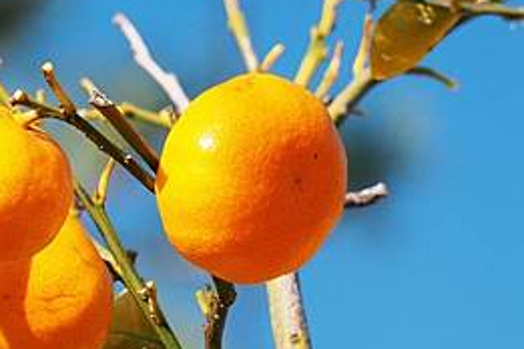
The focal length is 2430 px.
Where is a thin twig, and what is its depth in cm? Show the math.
Position in the image: (151, 63)
Opposite edges: (115, 15), (185, 107)
Span in the image = √((185 − 115)² + (107 − 15)²) = 116 px
Actual span ≈ 3.6 cm
Depth = focal length × actual span / span in the image = 2430 × 3.6 / 116 = 75.4 cm
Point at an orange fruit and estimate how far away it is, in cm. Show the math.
Position in the image: (251, 179)
Opposite edges: (221, 275), (284, 79)
Span in the image = √((284 − 221)² + (275 − 79)²) = 206 px
Actual span ≈ 5.0 cm
Depth = focal length × actual span / span in the image = 2430 × 5.0 / 206 = 59.0 cm
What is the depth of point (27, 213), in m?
0.590
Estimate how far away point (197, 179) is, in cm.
58.8
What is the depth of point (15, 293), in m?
0.630
